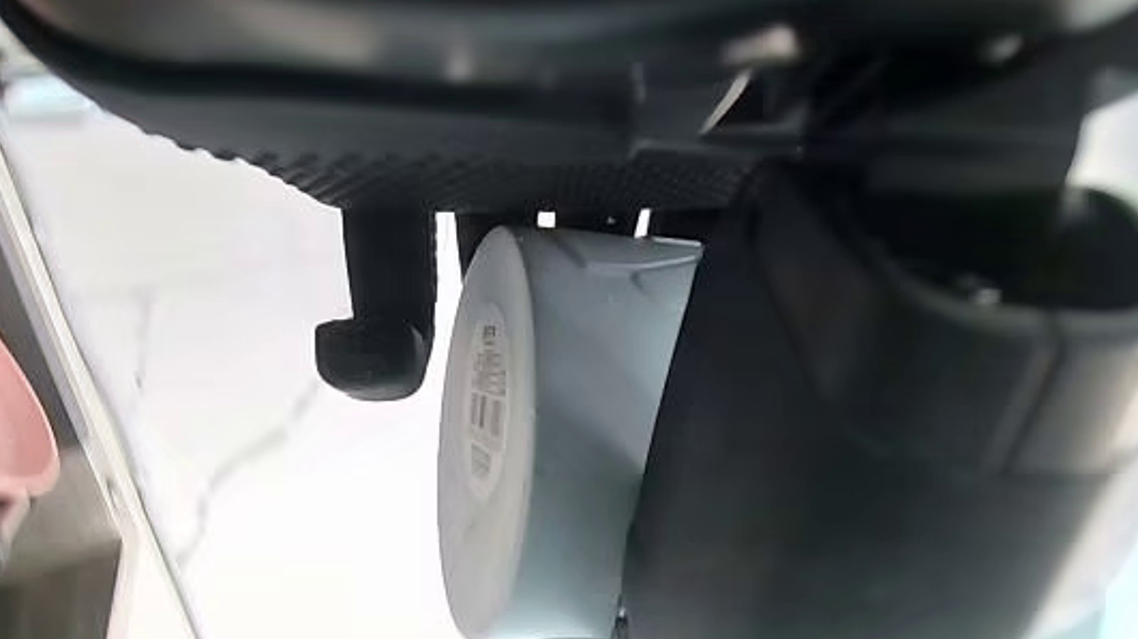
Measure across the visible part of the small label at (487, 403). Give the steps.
Real size ≈ 2.9 cm
Opposite edges: (487, 305), (487, 494)
Apparent size = 494 - 305 = 189 px
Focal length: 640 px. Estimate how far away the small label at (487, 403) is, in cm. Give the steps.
Distance = focal length · real size / apparent size = 640 · 2.9 / 189 = 9.8 cm
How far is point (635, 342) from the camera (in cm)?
8.4
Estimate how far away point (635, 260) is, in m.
0.089
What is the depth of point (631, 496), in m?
0.082
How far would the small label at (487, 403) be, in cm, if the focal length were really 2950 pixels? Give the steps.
Distance = focal length · real size / apparent size = 2950 · 2.9 / 189 = 45.3 cm
